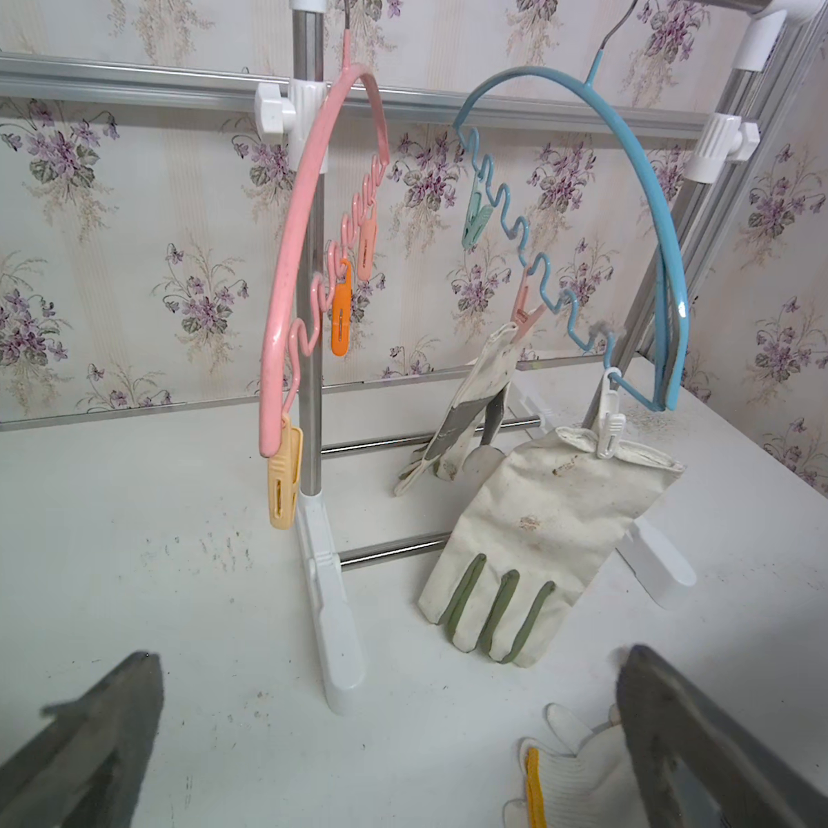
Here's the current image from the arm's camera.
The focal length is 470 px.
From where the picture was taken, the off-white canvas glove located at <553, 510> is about 16.9 inches away.
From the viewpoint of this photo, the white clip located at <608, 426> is 14.6 inches away.
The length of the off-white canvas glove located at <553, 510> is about 8.5 inches.
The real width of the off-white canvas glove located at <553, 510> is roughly 5.1 inches.
